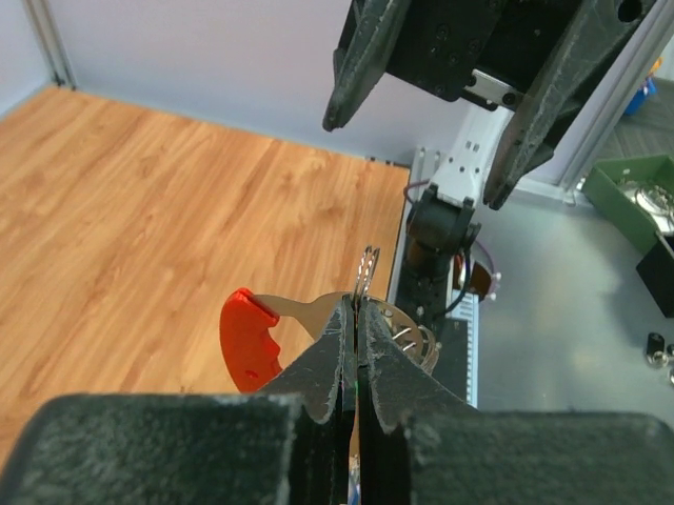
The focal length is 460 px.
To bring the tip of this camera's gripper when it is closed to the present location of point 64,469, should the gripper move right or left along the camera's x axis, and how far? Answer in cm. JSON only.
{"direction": "left", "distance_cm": 2.5}

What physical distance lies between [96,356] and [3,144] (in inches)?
17.99

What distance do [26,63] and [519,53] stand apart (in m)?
0.97

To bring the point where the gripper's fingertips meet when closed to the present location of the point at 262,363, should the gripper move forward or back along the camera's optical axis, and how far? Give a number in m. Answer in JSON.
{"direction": "forward", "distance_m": 0.055}

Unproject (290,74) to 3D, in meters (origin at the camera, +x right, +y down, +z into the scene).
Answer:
(-0.084, -0.323, 0.831)

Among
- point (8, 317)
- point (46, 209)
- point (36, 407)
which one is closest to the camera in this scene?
point (36, 407)

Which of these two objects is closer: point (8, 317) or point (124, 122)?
point (8, 317)

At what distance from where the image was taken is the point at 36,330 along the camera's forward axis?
0.55 metres

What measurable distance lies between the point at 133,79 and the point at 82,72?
11.1 centimetres

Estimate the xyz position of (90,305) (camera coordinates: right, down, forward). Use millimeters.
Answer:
(-307, 66, 580)

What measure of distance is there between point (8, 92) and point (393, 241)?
2.417 feet

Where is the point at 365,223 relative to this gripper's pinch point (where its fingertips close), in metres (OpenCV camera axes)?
(0.041, -0.065, 0.585)

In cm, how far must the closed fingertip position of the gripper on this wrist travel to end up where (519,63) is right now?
13.5

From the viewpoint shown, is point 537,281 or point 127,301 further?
point 537,281

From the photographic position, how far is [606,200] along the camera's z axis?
0.80 meters

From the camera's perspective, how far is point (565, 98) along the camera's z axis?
14.5cm

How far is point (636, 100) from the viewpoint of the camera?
2891 mm

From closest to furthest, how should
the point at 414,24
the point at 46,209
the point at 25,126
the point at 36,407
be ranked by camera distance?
1. the point at 414,24
2. the point at 36,407
3. the point at 46,209
4. the point at 25,126

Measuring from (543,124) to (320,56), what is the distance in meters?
0.72

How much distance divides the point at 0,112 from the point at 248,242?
531 millimetres

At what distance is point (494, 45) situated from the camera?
0.20 metres

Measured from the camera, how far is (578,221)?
792 mm

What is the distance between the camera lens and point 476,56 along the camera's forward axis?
0.19m

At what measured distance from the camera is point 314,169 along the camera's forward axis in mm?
811

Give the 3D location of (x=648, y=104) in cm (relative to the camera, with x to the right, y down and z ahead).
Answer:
(217.4, -103.5, 305.3)

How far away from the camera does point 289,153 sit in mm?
834

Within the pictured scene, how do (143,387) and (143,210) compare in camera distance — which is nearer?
(143,387)
